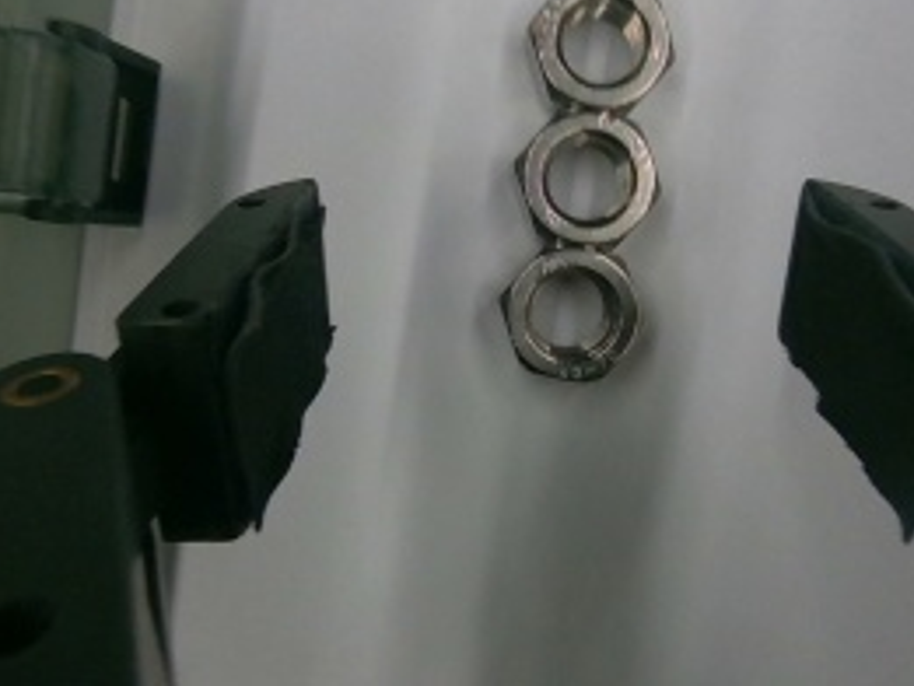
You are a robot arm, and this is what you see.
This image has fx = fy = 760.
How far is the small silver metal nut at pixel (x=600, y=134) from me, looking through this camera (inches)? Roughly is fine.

5

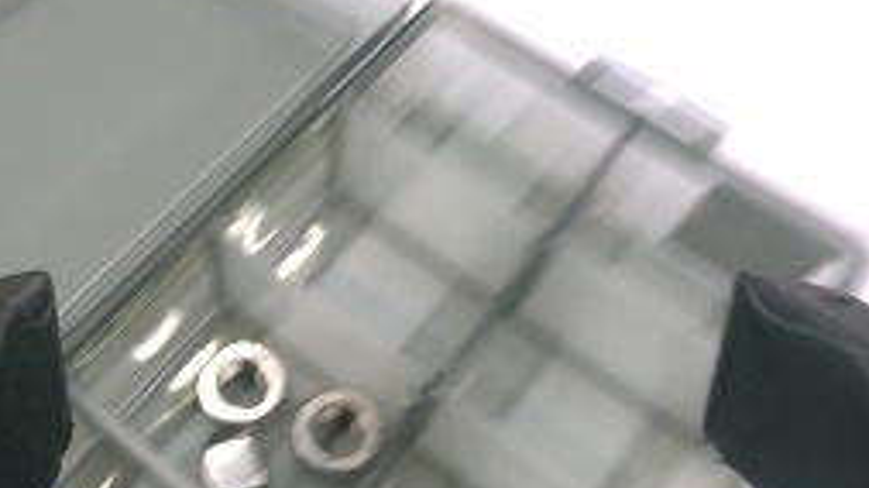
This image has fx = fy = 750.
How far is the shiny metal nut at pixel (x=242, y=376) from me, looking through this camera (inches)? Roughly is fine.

8

